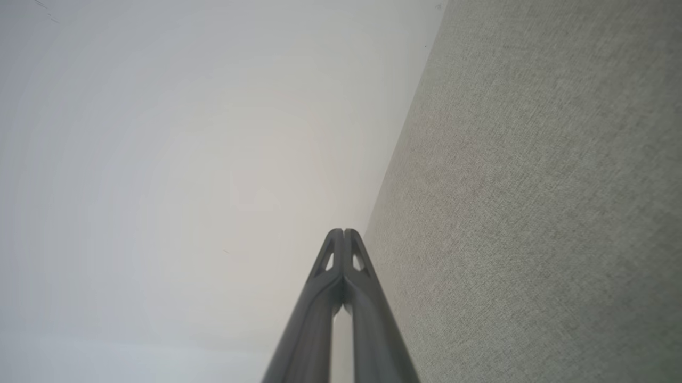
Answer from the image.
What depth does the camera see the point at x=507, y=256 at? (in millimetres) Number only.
163
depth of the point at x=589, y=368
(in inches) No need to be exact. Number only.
4
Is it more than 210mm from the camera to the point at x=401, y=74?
Yes.
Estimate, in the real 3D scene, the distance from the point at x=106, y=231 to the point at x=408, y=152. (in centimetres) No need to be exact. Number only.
65
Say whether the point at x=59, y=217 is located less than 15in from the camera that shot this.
No.
